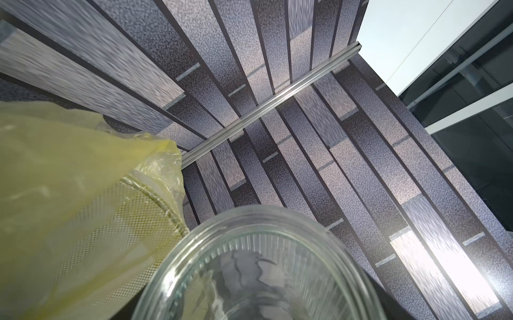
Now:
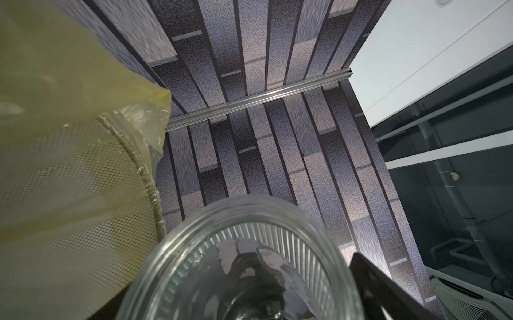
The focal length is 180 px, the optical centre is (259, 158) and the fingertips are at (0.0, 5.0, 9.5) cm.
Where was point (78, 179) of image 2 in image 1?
[120, 233]
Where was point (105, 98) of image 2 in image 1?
[104, 175]
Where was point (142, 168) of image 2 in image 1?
[169, 211]
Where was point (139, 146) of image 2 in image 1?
[162, 192]
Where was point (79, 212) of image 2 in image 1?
[128, 262]
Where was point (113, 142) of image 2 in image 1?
[139, 195]
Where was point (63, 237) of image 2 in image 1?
[120, 286]
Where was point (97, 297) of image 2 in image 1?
out of view
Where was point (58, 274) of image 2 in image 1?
out of view
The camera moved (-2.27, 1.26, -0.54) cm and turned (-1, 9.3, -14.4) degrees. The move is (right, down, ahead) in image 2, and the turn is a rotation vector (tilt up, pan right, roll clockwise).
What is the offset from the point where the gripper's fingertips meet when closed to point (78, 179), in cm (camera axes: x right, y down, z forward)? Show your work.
In image 1: (120, 233)
Lens distortion: small
With the camera's turn undone = (120, 233) rotated by (1, -9.3, 14.4) degrees = (50, 195)
Parallax in x = 50 - 78 = -28 px
Pixels from centre = 50 - 259 = -209 px
Depth = (focal length * move right - pixels from centre * move ahead) / parallax = (180 * (-2.27) - (-209) * (-0.54)) / (-28) = (-408.6 - 112.86) / (-28) = -521.46 / (-28) = 18.6 cm
Right of the camera ≈ -18.7 cm
Down from the camera ≈ 1.9 cm
Offset = (right, down, depth) - fingertips = (-18.7, 1.9, 18.6) - (0.0, 5.0, 9.5) = (-18.7, -3.1, 9.1) cm
Between the fingers? no
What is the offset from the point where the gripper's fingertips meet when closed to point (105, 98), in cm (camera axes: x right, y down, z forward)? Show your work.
In image 1: (104, 175)
Lens distortion: small
With the camera's turn undone = (104, 175) rotated by (1, -9.3, 14.4) degrees = (46, 124)
Parallax in x = 46 - 105 = -59 px
Pixels from centre = 46 - 259 = -213 px
Depth = (focal length * move right - pixels from centre * move ahead) / parallax = (180 * (-2.27) - (-213) * (-0.54)) / (-59) = (-408.6 - 115.02) / (-59) = -523.62 / (-59) = 8.9 cm
Right of the camera ≈ -7.6 cm
Down from the camera ≈ -2.8 cm
Offset = (right, down, depth) - fingertips = (-7.6, -2.8, 8.9) - (0.0, 5.0, 9.5) = (-7.6, -7.8, -0.6) cm
Between the fingers? no
